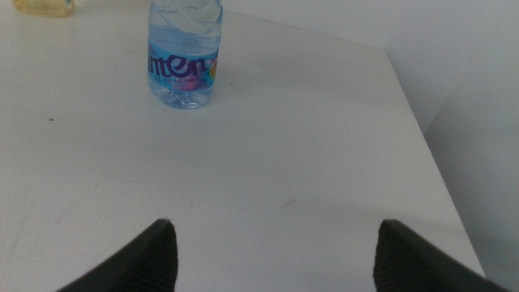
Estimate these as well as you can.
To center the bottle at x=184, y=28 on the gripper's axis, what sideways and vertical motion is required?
0.074 meters left, 0.055 meters up
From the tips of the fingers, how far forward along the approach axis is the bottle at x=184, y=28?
0.238 meters
